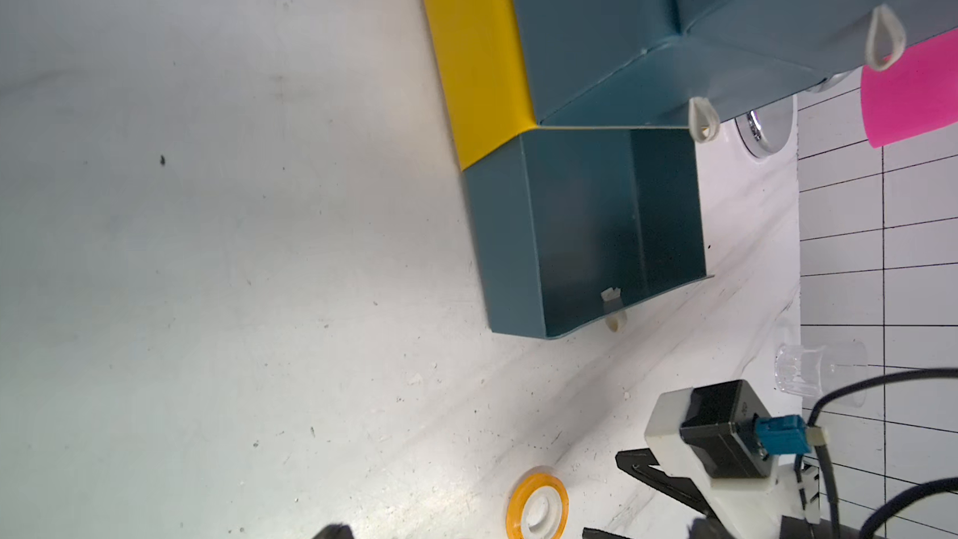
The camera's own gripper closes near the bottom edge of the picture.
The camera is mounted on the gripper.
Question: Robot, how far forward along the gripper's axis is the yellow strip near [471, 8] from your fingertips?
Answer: 18 cm

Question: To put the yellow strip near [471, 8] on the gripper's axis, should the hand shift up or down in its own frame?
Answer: Up

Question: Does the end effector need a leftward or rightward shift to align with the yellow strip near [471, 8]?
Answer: Left

